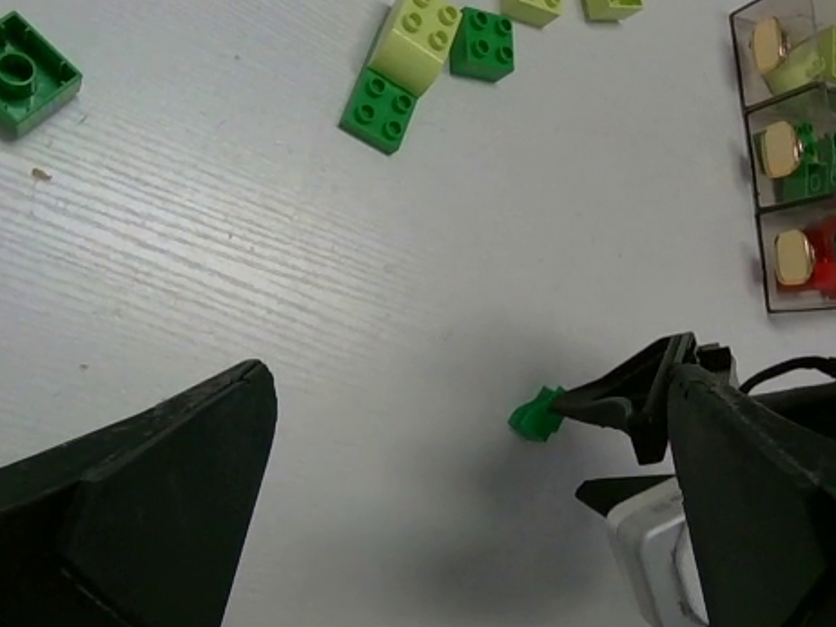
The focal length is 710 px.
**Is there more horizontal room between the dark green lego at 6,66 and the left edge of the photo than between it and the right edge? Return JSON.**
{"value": "no"}

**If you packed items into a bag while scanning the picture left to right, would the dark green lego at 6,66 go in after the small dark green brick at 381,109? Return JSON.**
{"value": "no"}

